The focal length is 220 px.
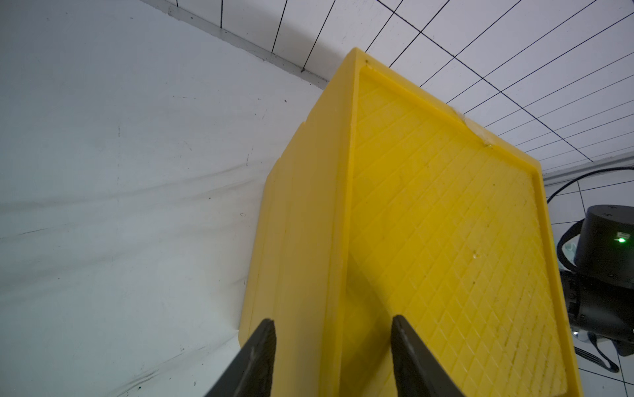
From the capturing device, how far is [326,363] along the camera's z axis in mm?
82

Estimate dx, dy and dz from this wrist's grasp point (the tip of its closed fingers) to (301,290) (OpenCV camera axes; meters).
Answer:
(-0.013, -0.007, 0.018)

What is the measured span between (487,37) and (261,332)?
1.502ft

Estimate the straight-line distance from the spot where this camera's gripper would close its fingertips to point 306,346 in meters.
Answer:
0.013

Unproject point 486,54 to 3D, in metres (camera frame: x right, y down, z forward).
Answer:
(0.255, -0.218, 0.359)

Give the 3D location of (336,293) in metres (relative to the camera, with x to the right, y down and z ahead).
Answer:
(0.004, 0.035, 0.087)

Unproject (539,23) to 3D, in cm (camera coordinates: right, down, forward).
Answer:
(29.6, -23.1, 31.1)

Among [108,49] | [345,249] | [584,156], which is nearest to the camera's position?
[345,249]

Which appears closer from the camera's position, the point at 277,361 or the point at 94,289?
the point at 277,361

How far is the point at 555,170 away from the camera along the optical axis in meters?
0.667

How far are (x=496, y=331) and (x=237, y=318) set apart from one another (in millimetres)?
249

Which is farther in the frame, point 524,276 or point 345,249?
point 524,276

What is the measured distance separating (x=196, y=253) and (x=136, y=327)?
0.079m

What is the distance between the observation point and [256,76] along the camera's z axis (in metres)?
0.336

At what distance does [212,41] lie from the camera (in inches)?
12.46

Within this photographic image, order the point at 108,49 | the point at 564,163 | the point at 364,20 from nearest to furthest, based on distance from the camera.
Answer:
the point at 108,49 → the point at 364,20 → the point at 564,163

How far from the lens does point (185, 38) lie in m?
0.300

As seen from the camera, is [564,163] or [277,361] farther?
[564,163]

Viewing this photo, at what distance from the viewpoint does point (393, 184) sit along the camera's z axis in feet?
0.386

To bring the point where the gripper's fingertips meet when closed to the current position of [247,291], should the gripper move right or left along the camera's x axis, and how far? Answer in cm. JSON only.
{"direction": "left", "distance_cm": 9.2}

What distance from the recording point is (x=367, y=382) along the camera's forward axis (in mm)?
87

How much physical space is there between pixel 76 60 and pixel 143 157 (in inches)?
4.58

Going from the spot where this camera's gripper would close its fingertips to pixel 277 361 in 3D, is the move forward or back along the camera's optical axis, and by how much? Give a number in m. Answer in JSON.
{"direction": "forward", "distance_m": 0.022}

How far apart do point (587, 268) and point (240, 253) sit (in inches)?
15.00

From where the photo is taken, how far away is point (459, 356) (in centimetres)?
11.4

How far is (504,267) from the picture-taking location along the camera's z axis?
150 mm
